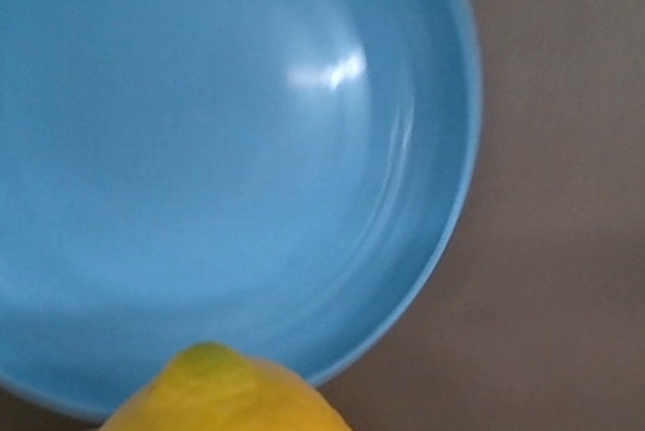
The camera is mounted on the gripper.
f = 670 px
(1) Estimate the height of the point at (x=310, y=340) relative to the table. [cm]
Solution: 1.9 centimeters
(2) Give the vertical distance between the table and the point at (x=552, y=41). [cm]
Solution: 0.0 centimeters
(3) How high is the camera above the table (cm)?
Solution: 23.7 centimeters
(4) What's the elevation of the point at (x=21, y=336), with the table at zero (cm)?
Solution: 1.9 centimeters
